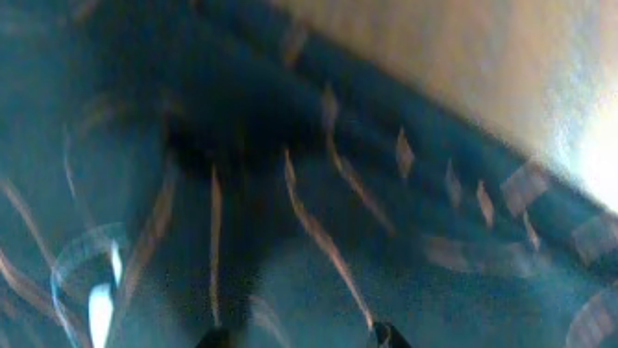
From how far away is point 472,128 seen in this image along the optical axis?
10.9cm

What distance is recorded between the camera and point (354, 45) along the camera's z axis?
0.110 m

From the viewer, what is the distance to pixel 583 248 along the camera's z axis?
11.0 cm

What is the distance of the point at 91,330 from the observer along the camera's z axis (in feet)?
0.487

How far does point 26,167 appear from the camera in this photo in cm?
14.3

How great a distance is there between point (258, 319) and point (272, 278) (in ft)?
0.034

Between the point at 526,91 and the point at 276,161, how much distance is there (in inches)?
1.95

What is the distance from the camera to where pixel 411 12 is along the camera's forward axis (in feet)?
0.349

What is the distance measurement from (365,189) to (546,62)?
4.1 cm

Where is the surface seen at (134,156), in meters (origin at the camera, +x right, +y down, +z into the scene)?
(-0.039, -0.004, 0.134)

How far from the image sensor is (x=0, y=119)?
14.1cm

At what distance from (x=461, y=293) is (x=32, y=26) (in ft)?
0.357

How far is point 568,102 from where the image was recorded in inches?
4.09

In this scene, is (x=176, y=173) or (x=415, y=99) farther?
(x=176, y=173)

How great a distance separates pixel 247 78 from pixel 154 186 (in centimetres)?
3.4

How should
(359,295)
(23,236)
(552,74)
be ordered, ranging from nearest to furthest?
1. (552,74)
2. (359,295)
3. (23,236)

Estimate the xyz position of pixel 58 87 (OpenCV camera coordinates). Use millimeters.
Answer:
(-57, -20, 135)

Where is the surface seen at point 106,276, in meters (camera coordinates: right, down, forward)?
(-0.049, 0.024, 0.143)

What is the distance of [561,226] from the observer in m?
0.110

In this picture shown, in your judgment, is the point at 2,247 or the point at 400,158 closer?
the point at 400,158

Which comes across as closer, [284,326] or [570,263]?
[570,263]

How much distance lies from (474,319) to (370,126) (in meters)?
0.044

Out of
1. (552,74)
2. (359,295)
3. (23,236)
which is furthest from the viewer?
(23,236)
